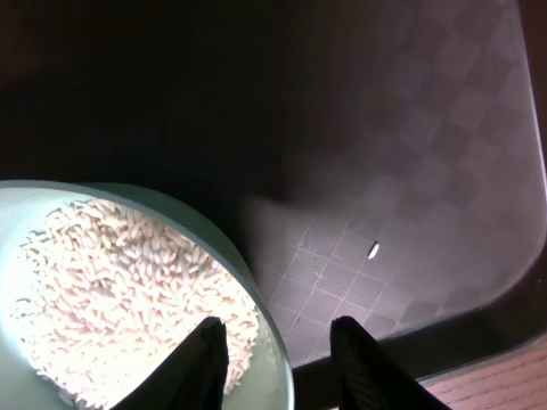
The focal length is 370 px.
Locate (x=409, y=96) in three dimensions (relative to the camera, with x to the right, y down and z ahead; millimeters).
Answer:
(45, -36, 121)

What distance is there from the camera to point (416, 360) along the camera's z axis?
0.460 ft

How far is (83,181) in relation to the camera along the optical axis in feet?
0.42

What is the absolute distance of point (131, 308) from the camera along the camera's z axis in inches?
5.19

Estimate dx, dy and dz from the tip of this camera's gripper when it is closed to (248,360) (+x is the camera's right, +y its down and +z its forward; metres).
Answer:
(-0.008, 0.023, 0.039)

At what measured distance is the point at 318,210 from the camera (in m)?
0.13

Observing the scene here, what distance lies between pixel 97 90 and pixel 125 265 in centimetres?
5.9

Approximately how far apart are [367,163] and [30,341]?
0.456 ft

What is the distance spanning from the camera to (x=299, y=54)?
0.386 ft

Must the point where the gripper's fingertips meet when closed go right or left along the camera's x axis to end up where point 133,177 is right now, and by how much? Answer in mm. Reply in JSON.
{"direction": "left", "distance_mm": 48}

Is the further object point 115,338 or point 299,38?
point 115,338

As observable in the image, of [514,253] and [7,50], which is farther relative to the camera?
[514,253]

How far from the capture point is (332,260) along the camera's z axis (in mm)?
137

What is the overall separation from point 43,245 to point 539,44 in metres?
0.18

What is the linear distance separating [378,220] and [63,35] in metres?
0.12

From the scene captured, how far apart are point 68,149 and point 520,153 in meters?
0.15

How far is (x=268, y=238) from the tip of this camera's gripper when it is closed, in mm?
45

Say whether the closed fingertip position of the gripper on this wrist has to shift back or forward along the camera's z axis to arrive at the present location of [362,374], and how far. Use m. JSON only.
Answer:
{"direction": "back", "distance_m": 0.029}

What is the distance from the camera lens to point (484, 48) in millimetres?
117

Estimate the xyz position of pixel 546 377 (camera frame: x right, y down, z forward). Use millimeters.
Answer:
(118, 74, 157)

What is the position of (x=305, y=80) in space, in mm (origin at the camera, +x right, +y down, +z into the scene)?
(11, -40, 120)

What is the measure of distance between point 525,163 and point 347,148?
0.208ft

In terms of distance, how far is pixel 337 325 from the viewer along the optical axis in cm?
8.9

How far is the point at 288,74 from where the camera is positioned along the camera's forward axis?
119mm
